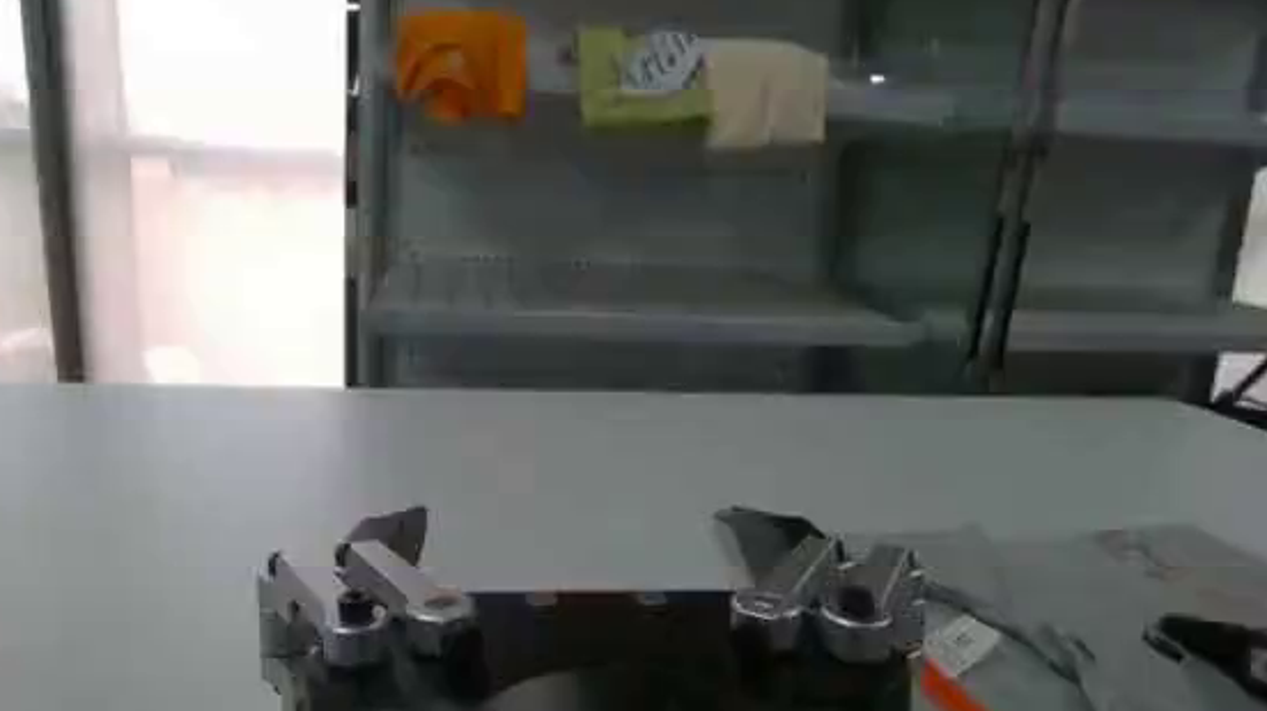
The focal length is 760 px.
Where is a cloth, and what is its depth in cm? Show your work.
Position in the image: (460, 47)
Edge pixels: (398, 67), (526, 67)
Apparent size = 526 - 398 = 128 px
Physical size ≈ 18.1 cm
Depth = focal length * physical size / apparent size = 760 * 18.1 / 128 = 107.5 cm
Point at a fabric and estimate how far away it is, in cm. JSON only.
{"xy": [613, 106], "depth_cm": 109.4}
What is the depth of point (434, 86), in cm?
106.5
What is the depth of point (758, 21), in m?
1.495
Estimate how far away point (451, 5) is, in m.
1.420
